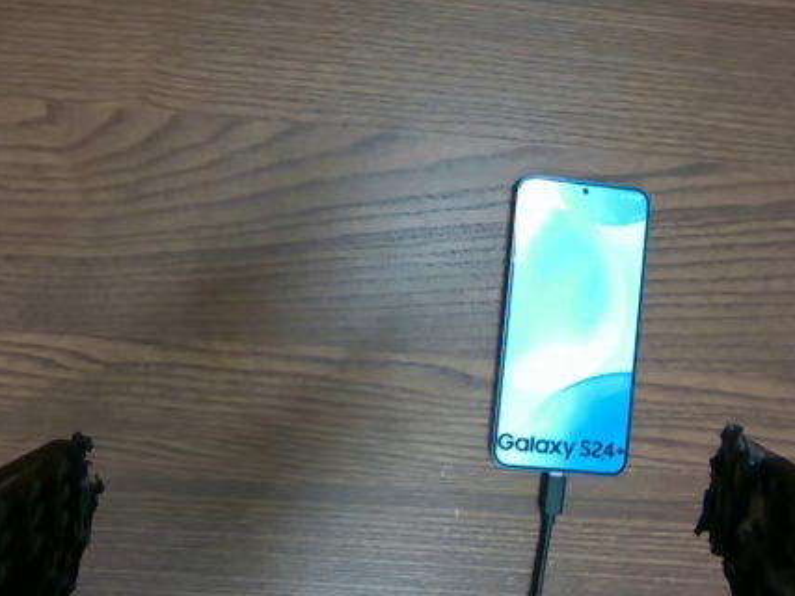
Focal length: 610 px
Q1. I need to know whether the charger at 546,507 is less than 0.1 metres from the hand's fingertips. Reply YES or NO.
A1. NO.

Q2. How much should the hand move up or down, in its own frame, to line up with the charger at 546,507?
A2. Down: 0.190 metres.

